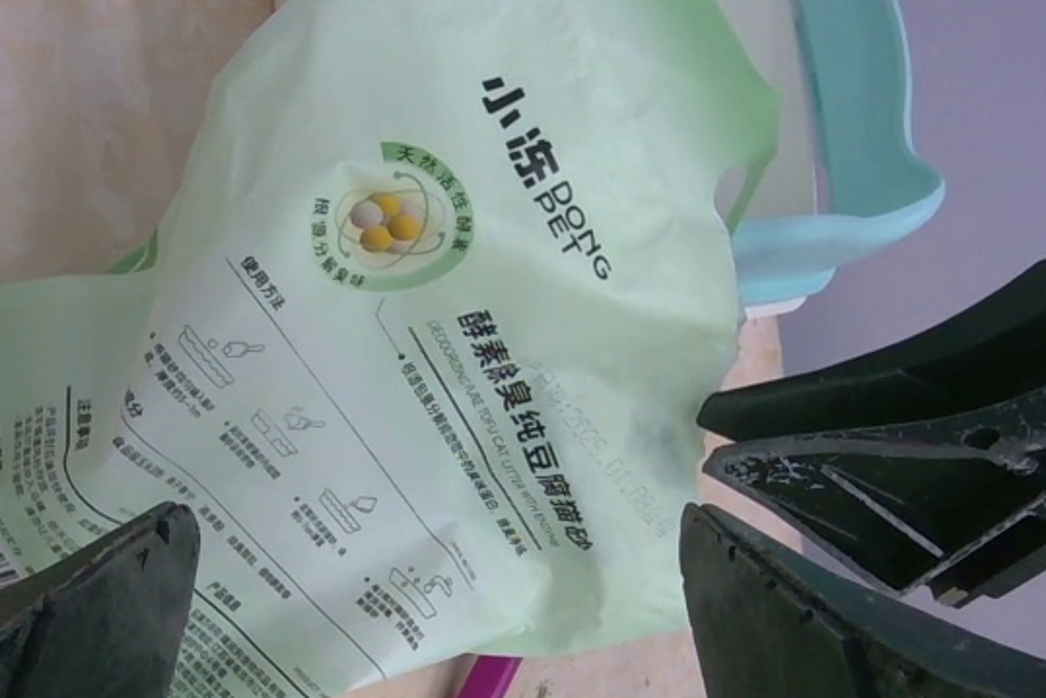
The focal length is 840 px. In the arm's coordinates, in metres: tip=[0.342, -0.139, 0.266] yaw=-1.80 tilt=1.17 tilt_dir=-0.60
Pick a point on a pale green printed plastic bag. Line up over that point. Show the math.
Pale green printed plastic bag: at (395, 362)
Where the gripper would land: (27, 540)
Error right in the picture: about 0.061 m
Error up in the picture: about 0.054 m
Picture right, in the arm's axes = (cos(yaw), sin(yaw)) = (cos(-1.80), sin(-1.80)) = (-0.227, -0.974)
Picture up, in the arm's axes = (-sin(yaw), cos(yaw)) = (0.974, -0.227)
Move = error right * picture right + error up * picture up = 0.061 * (-0.227, -0.974) + 0.054 * (0.974, -0.227) = (0.039, -0.072) m
New position = tip + move = (0.342, -0.139) + (0.039, -0.072) = (0.381, -0.211) m
Distance to move = sqrt(0.039^2 + (-0.072)^2) = 0.082 m
Lined up already (within 0.02 m)? 0.082 >= 0.02, so no
